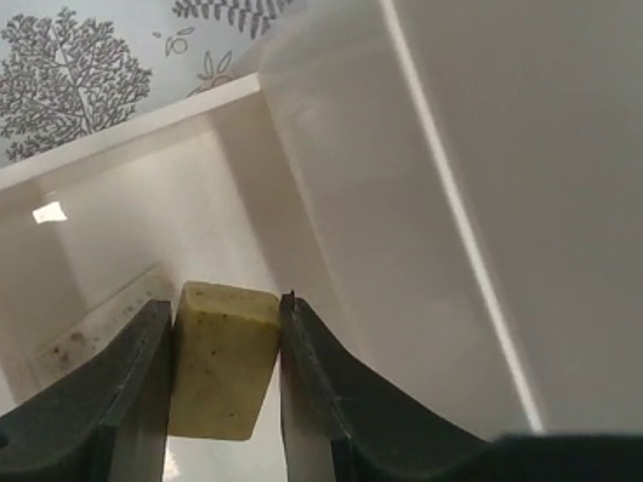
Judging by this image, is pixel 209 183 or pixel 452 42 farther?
pixel 209 183

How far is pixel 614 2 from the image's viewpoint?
0.296ft

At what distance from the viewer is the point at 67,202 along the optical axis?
0.24 m

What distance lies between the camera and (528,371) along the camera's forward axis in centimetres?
13.8

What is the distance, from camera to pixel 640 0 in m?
0.09

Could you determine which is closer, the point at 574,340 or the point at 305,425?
the point at 305,425

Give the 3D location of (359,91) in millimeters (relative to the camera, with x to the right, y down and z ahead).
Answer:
(8, -32, 146)

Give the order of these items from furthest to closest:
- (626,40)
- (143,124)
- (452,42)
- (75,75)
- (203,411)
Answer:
(75,75)
(143,124)
(203,411)
(452,42)
(626,40)

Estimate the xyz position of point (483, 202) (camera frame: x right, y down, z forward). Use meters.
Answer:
(0.029, -0.007, 0.129)

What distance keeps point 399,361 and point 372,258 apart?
0.098 ft

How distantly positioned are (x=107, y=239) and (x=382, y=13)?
0.15 m

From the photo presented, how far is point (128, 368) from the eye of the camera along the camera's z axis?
9.8 centimetres

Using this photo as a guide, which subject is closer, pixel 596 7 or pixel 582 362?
pixel 596 7

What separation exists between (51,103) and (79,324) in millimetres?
84

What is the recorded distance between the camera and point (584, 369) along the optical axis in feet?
0.41

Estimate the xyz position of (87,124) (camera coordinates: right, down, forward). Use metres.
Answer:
(-0.089, -0.045, 0.252)

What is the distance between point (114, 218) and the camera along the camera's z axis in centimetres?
24.8

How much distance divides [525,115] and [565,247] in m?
0.02

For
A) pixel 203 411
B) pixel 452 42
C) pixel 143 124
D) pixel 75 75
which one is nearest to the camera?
pixel 452 42

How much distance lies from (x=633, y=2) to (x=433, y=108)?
0.05 metres

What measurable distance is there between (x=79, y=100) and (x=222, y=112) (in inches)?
2.99

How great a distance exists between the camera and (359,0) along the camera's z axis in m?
0.13

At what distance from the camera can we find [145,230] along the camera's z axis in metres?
0.25
